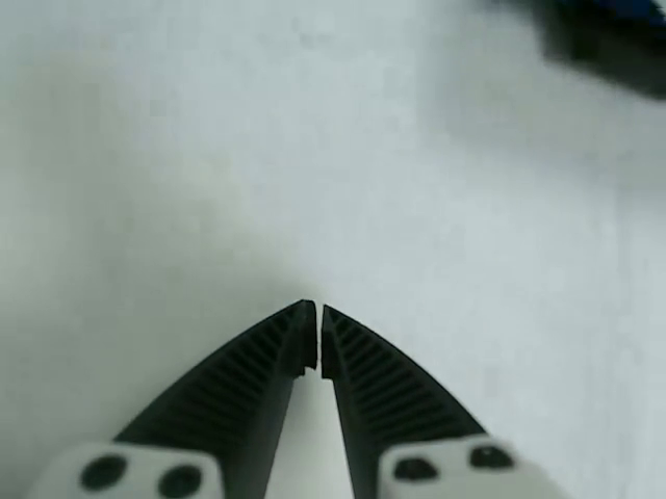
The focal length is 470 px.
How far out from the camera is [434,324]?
5.29 inches

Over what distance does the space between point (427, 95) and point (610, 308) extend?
81 mm

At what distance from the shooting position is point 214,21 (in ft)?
0.47

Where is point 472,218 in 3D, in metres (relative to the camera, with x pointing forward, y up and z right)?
(0.137, 0.007, 0.042)

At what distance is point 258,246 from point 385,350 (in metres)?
0.05

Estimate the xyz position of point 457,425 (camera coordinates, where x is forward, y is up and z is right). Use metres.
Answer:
(0.086, -0.033, 0.023)

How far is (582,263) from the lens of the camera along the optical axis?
0.14m

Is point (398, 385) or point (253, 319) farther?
point (253, 319)

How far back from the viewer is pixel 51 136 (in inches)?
5.57

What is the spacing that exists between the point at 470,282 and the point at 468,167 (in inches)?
1.31

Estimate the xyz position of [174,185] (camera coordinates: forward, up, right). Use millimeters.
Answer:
(140, 17, -45)

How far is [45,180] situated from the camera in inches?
5.51

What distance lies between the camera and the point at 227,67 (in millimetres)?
143

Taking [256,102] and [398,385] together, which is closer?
[398,385]

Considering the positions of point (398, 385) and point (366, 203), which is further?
point (366, 203)

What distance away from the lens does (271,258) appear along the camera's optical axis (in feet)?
0.45

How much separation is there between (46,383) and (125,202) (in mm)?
56

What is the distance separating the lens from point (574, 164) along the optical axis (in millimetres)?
138

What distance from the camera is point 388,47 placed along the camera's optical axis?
14.2cm

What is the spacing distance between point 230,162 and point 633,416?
0.14m

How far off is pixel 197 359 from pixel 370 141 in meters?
0.08
